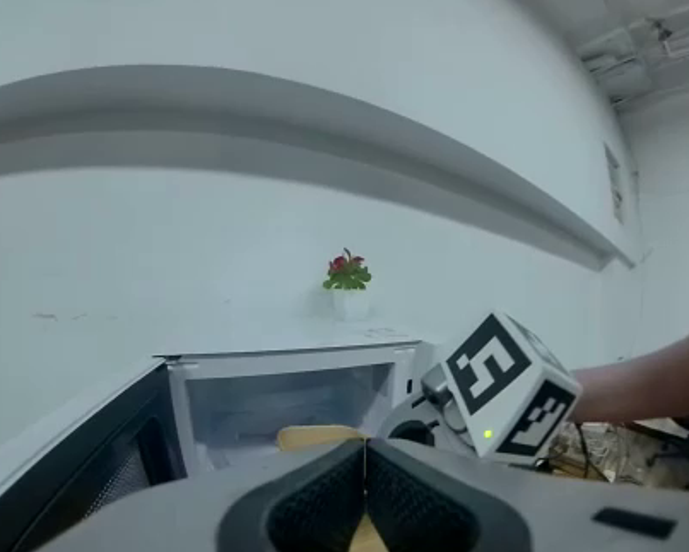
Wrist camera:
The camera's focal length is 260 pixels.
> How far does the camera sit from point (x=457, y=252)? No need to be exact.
83 cm.
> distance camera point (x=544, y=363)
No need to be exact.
11 cm.
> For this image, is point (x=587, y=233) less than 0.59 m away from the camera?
No.
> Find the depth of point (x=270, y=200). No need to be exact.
62 cm.
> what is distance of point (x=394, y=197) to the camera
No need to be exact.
75 cm.
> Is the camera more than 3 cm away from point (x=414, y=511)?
Yes.
